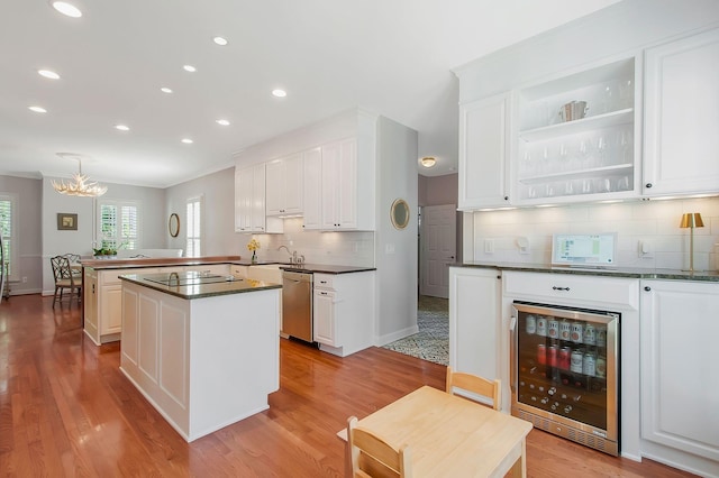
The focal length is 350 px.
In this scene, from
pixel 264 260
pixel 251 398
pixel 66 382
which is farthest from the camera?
pixel 264 260

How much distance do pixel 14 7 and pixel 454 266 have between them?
11.8ft

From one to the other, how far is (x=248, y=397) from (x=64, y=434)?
117 cm

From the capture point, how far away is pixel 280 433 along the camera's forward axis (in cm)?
232

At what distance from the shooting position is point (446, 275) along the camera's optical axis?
752cm

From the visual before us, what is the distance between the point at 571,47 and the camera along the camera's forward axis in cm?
252

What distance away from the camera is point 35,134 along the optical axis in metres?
5.10

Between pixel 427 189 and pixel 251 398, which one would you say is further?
pixel 427 189

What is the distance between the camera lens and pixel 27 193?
8062 millimetres

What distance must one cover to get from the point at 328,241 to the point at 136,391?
2.75 m

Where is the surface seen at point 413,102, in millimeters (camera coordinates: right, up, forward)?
(613, 1536, 3891)

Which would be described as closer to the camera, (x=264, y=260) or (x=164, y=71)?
(x=164, y=71)

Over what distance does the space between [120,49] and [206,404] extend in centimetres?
285

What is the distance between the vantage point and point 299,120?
451cm

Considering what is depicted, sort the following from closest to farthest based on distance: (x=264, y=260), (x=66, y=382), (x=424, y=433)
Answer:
(x=424, y=433) → (x=66, y=382) → (x=264, y=260)

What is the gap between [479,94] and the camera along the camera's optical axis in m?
2.96

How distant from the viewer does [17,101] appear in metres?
3.88

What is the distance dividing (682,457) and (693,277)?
103 cm

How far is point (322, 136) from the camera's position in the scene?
448 cm

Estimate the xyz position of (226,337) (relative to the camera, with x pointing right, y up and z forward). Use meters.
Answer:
(-0.92, -0.68, 2.39)

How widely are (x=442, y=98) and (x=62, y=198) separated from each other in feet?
29.5

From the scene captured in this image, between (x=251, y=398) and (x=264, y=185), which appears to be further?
(x=264, y=185)

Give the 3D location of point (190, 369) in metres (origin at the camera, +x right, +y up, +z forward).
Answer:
(-1.08, -0.84, 2.21)
